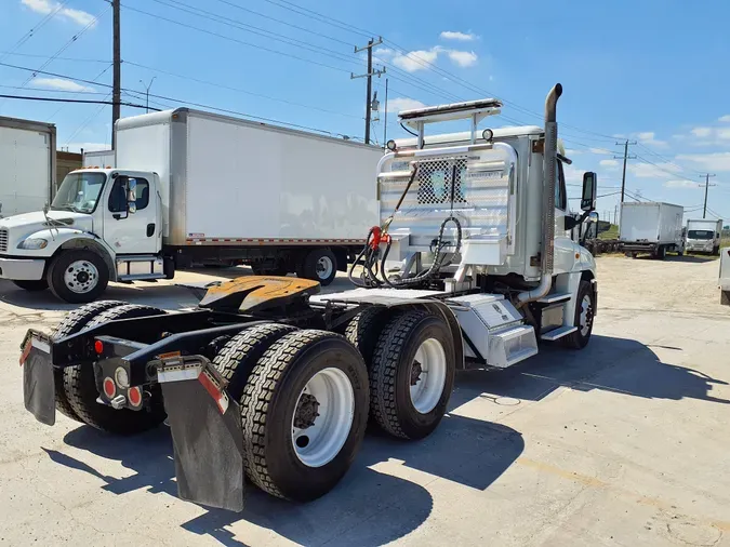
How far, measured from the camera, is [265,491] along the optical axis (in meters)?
3.51

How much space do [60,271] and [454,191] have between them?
7.71 m

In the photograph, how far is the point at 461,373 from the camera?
7.01m

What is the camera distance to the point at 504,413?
5559 millimetres

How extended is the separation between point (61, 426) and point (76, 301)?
7106 millimetres

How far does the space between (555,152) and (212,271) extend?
1388cm

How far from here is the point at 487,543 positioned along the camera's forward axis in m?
3.26

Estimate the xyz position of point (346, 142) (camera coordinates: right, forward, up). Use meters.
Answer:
(-0.50, 16.56, 3.59)

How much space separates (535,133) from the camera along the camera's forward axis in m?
7.07

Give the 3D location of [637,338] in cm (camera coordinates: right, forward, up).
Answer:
(439, 977, -105)

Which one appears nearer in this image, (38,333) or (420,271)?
(38,333)

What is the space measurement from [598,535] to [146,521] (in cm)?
252

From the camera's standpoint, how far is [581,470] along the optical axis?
4293 mm

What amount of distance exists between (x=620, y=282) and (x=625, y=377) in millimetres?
14866

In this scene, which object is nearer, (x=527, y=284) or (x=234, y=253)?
(x=527, y=284)

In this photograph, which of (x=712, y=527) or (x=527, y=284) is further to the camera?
(x=527, y=284)

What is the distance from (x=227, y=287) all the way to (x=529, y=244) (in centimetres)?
381

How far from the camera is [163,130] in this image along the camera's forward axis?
1252 centimetres

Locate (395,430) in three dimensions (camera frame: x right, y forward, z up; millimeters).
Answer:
(228, 4562, -1184)

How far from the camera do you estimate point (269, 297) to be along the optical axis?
15.3ft

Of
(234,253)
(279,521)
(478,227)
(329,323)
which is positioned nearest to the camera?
(279,521)

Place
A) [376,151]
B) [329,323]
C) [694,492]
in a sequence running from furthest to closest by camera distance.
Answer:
[376,151] → [329,323] → [694,492]

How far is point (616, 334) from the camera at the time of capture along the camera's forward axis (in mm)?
10133
